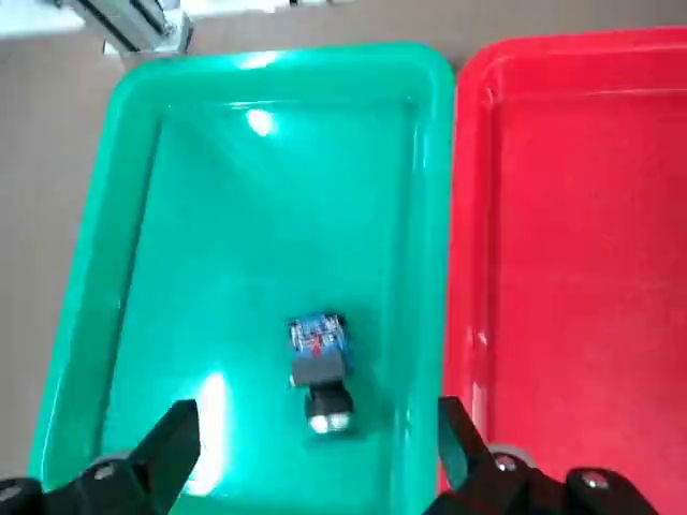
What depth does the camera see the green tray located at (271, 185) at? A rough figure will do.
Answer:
~0.31 m
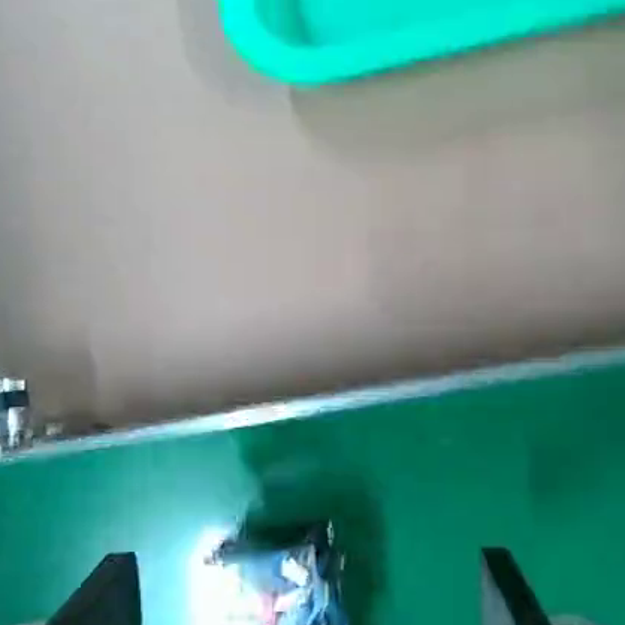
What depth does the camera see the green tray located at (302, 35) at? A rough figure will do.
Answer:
~0.25 m
